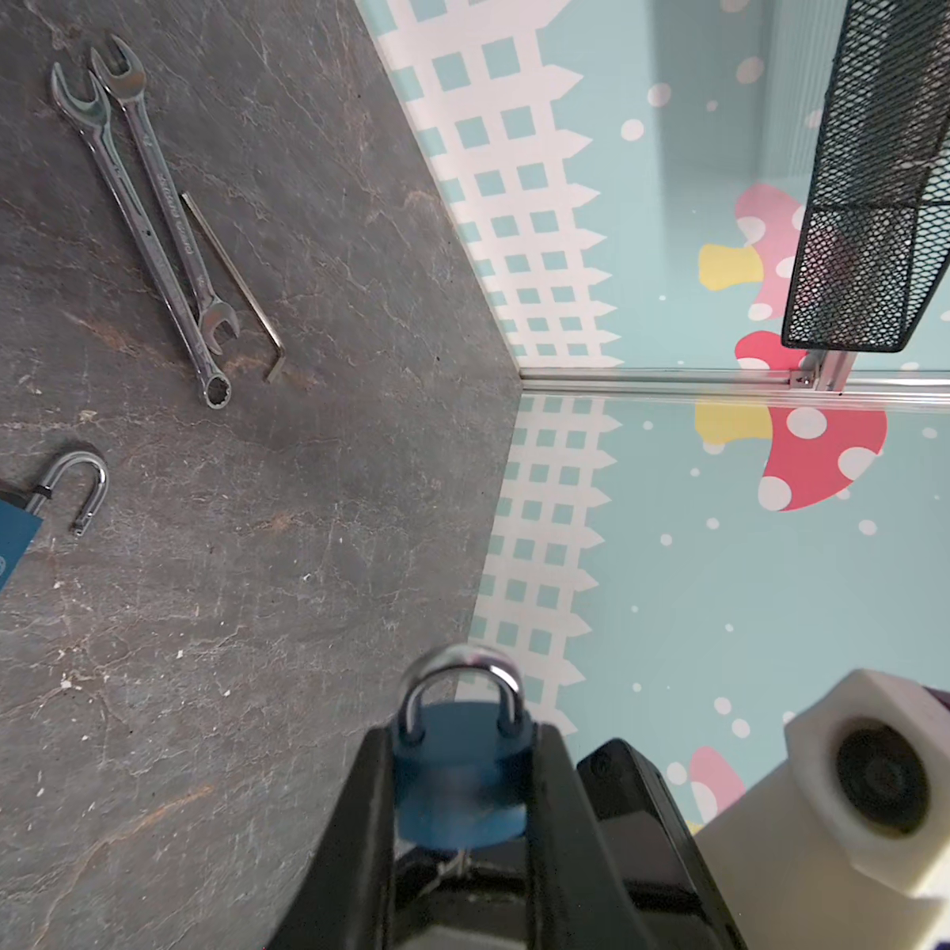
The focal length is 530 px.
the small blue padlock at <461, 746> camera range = 9 centimeters
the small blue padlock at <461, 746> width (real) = 2 centimeters
